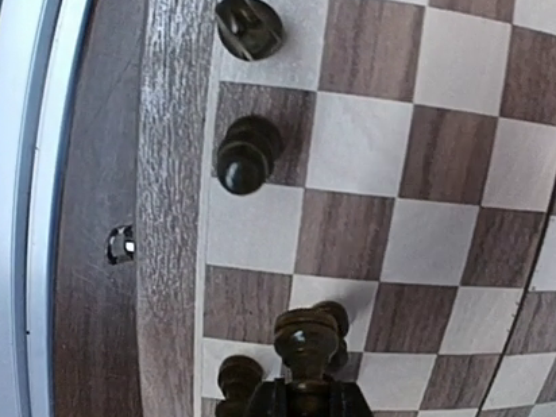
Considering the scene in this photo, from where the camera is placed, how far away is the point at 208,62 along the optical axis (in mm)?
131

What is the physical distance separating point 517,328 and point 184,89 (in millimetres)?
151

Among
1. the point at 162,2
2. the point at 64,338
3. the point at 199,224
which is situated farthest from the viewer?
the point at 64,338

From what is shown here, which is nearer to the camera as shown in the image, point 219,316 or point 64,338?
point 219,316

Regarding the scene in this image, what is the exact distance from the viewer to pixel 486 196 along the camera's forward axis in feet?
0.467

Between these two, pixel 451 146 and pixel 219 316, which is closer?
pixel 451 146

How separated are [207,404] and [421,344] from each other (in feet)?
0.288

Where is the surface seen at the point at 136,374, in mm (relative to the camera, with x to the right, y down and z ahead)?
(-66, 79, 201)

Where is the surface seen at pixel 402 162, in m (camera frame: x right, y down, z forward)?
(0.039, -0.014, 0.140)

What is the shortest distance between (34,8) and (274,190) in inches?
4.57

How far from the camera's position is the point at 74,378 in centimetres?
20.5

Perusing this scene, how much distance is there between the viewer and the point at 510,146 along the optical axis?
13.6 cm

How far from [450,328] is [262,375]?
0.239 ft

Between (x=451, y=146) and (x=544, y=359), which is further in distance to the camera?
(x=544, y=359)

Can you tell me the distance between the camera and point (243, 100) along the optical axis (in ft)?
0.442

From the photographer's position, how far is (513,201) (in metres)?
0.143

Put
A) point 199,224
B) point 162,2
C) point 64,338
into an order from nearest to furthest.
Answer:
point 162,2 < point 199,224 < point 64,338

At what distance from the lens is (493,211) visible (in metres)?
0.144

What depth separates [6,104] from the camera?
0.523 feet

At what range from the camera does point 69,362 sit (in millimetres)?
201

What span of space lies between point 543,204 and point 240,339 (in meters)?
0.119

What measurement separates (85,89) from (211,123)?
5.9cm

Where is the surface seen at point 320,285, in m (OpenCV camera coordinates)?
(0.014, 0.026, 0.155)
